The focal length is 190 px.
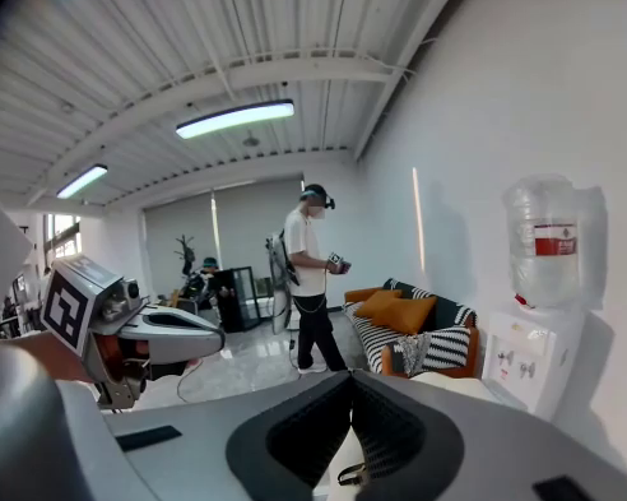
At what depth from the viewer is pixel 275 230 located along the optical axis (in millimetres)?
3336

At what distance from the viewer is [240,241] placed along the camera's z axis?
334.3cm

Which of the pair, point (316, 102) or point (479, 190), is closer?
point (479, 190)

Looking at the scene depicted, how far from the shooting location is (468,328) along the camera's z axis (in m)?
0.886

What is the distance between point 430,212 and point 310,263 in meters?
1.054

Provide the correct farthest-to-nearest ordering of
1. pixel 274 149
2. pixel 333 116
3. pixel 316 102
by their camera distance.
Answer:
1. pixel 274 149
2. pixel 333 116
3. pixel 316 102

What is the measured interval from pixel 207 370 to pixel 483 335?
256.8 cm

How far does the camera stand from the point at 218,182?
125.61 inches

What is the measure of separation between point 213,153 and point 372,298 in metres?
3.082

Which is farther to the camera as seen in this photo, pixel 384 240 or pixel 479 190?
pixel 384 240

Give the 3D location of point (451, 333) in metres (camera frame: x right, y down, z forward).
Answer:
(0.801, 0.479, 0.877)

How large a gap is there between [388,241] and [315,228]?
125.3 cm

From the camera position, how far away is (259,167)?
10.444 feet

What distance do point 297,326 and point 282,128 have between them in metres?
2.723

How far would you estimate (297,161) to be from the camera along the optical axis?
3.182 m

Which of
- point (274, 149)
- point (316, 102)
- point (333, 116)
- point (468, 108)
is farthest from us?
point (274, 149)

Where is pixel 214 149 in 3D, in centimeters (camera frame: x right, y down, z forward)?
(-148.9, -149.3, 268.4)

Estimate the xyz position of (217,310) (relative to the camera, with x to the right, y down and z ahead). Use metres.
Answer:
(-1.509, 0.881, 2.819)

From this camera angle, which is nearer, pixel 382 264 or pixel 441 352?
pixel 441 352

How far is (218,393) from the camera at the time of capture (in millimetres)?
1385

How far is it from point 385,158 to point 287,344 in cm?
258.7

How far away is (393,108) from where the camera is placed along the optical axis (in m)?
1.790

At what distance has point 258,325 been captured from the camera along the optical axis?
2984 millimetres
